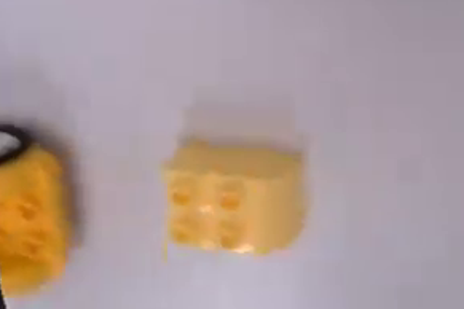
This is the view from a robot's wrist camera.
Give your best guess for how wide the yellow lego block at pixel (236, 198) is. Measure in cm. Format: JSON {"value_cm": 5.0}
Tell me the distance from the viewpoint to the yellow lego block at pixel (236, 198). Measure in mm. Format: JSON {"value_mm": 212}
